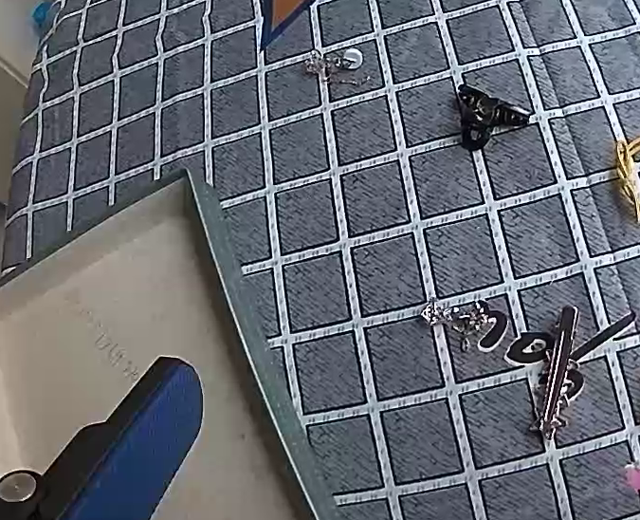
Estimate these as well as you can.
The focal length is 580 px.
What distance is point (61,483) from the camera at (cm)? Number only. 8.2
Point (68,67) is how far from point (345,423) (cm)? Number only. 35.1
Farther one, point (106,259) or point (525,365)? point (106,259)
I want to know how far point (345,423) is from the camera. Measure in cm. Number only. 29.4
